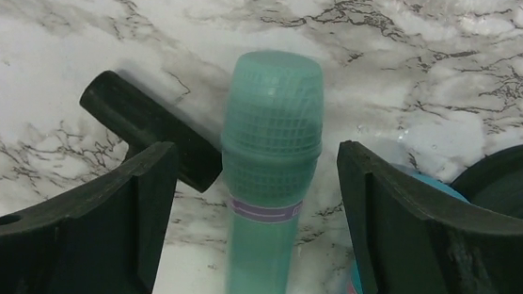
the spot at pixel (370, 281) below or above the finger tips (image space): below
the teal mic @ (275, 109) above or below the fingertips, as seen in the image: above
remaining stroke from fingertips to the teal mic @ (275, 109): 10 mm
